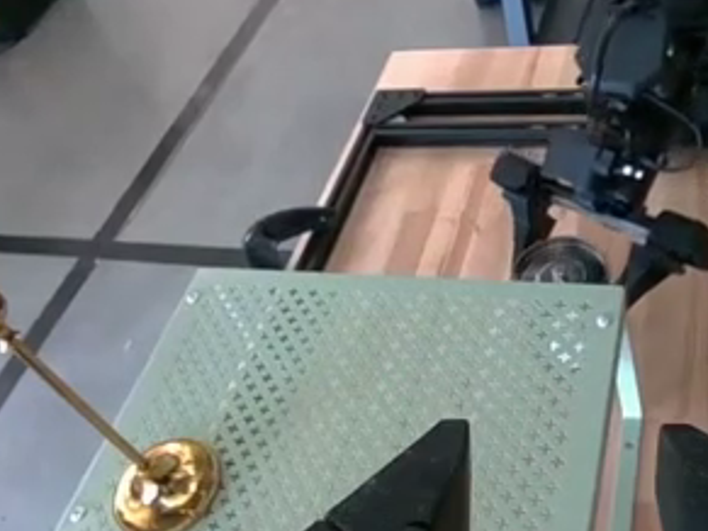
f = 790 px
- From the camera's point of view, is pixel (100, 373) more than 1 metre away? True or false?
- True.
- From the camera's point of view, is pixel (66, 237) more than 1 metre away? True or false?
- True.
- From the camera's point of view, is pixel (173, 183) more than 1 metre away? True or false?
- True.
